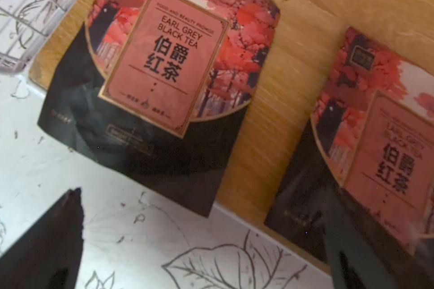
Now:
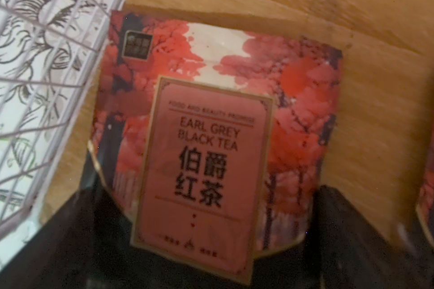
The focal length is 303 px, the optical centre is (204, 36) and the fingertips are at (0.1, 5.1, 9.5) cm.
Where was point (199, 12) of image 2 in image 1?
out of view
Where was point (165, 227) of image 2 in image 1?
[130, 88]
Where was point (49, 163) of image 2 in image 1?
[46, 35]
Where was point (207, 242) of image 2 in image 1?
[159, 104]
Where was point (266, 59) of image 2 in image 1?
out of view
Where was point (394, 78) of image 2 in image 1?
[313, 28]
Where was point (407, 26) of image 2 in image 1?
out of view
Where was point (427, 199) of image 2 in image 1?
[319, 110]
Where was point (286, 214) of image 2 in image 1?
[218, 97]
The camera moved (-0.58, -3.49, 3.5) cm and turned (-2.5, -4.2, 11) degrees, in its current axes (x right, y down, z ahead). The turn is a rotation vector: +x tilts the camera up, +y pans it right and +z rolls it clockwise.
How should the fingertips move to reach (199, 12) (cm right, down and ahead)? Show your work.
Match in image 1: out of view, so can't triangulate
Depth by eye ≈ 10.9 cm
Right of the camera = (x - centre x) · depth / focal length = (199 - 204) · 10.9 / 303 = -0.2 cm
Down from the camera = (y - centre y) · depth / focal length = (12 - 36) · 10.9 / 303 = -0.9 cm
From the fingertips = (right, down, depth) - fingertips = (-0.2, -0.9, 10.9) - (0.1, 5.1, 9.5) = (-0.3, -6.0, 1.4) cm
Between the fingers? no
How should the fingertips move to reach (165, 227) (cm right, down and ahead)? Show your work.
Match in image 1: (130, 88)
Lens distortion: small
Corrected for the turn = (130, 88) rotated by (2.5, 4.2, -11) degrees = (163, 85)
Disparity in y = 85 - 227 = -142 px
Pixels from centre = 85 - 36 = 49 px
Depth = (focal length · move down - pixels from centre · move ahead) / disparity = (303 · (-3.49) - 49 · 3.5) / (-142) = (-1057.47 - 171.5) / (-142) = -1228.97 / (-142) = 8.7 cm
Right of the camera ≈ -1.1 cm
Down from the camera ≈ 5.1 cm
From the fingertips = (right, down, depth) - fingertips = (-1.1, 5.1, 8.7) - (0.1, 5.1, 9.5) = (-1.2, 0.0, -0.8) cm
Between the fingers? yes
